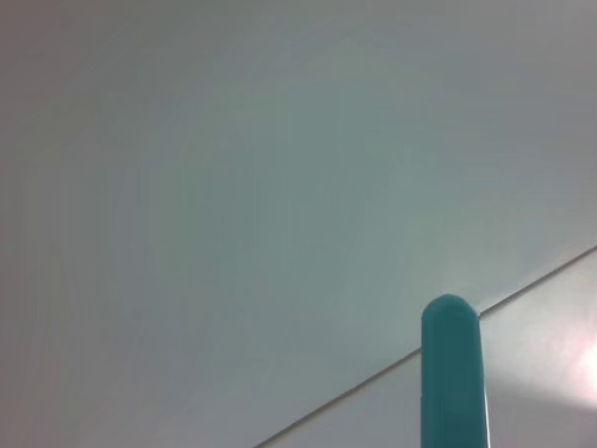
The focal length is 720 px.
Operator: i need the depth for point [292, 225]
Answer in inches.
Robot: around 19.8 inches
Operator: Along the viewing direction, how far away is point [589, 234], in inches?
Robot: around 30.9 inches
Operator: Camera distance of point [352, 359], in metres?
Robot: around 0.602 metres
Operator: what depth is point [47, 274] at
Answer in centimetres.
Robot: around 40.5 centimetres
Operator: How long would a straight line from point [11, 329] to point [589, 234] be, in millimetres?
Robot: around 605 millimetres
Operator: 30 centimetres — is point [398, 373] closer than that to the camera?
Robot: no
